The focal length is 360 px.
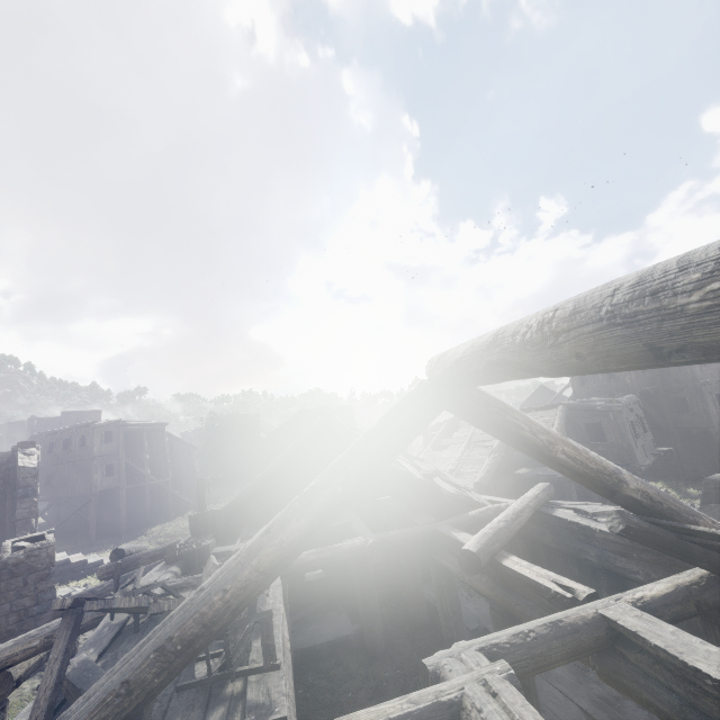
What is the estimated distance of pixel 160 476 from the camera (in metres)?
37.0

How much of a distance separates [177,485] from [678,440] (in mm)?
43531

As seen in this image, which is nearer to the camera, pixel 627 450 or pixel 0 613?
pixel 0 613

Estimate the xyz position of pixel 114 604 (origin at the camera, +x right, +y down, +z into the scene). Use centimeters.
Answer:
(-270, 269, 396)

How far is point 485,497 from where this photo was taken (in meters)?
11.0

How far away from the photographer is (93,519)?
93.9 ft

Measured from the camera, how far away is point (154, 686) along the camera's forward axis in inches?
116

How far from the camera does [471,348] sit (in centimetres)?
306

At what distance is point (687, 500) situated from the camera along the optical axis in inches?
726

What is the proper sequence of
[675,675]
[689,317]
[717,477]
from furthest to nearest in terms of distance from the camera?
1. [717,477]
2. [675,675]
3. [689,317]

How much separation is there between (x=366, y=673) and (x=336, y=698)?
1131 millimetres

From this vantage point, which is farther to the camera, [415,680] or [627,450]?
[627,450]

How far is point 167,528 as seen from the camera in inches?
1196

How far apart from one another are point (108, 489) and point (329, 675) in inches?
1255

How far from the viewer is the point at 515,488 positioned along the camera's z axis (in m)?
17.6

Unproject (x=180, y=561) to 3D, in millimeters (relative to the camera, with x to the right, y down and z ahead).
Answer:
(-4229, 4759, 8484)

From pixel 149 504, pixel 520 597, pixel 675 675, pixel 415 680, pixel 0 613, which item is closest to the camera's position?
pixel 675 675

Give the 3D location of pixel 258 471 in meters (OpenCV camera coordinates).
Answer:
(-16.31, 17.94, 57.69)

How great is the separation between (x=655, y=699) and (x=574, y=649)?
0.72 metres

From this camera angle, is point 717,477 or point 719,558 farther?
point 717,477

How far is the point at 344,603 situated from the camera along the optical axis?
1154cm

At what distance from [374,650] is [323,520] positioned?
28.5 feet

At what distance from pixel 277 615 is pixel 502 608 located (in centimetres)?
392
